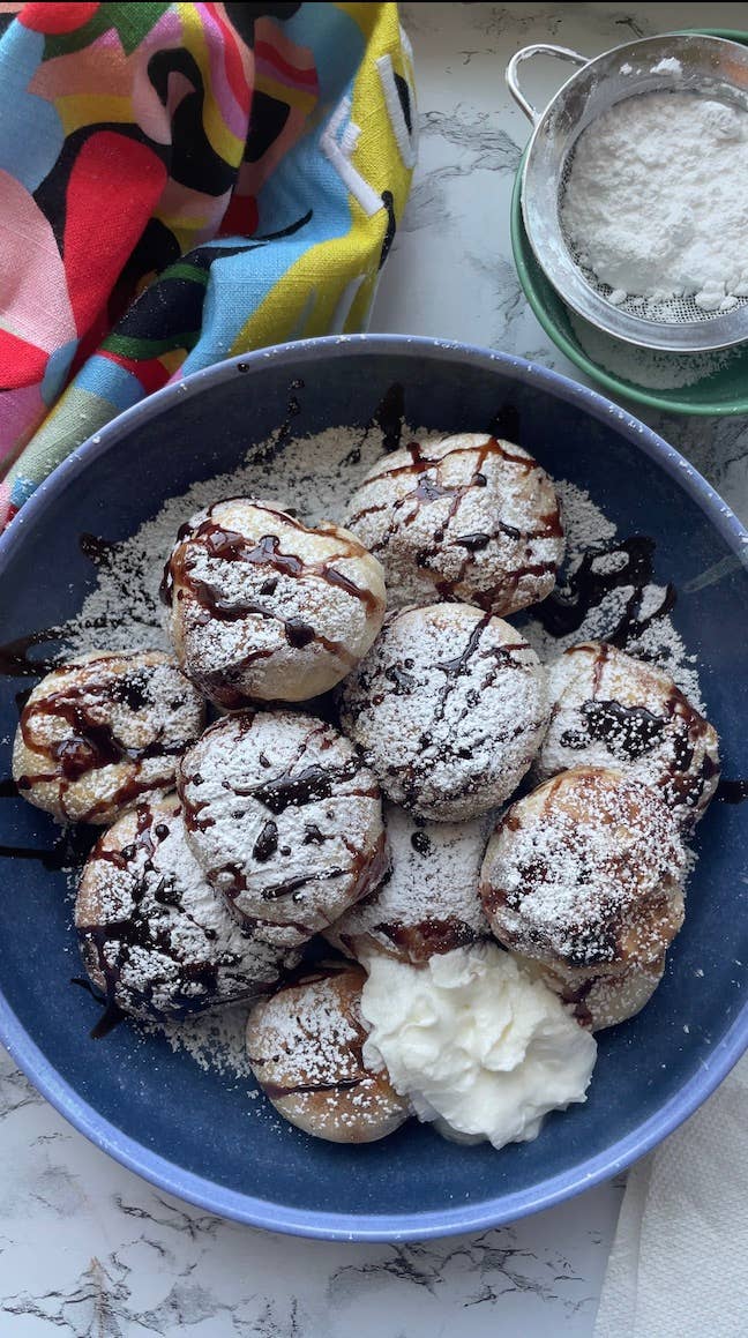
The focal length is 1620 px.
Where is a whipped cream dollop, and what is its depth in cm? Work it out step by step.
Location: (473, 1043)
Endpoints: (364, 986), (583, 1099)
Span in the image = √((583 − 364)² + (1099 − 986)²) = 246 px
Physical span ≈ 6.1 cm
Distance = focal length × physical span ÷ span in the image = 1620 × 6.1 ÷ 246 = 40.2 cm
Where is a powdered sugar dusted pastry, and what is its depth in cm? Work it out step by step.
Location: (283, 821)
Endpoints: (234, 716), (328, 925)
Span in the image = √((328 − 234)² + (925 − 716)²) = 229 px
Physical span ≈ 5.4 cm
Distance = focal length × physical span ÷ span in the image = 1620 × 5.4 ÷ 229 = 38.2 cm
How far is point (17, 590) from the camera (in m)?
0.42
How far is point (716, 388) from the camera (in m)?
0.44
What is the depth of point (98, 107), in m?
0.42
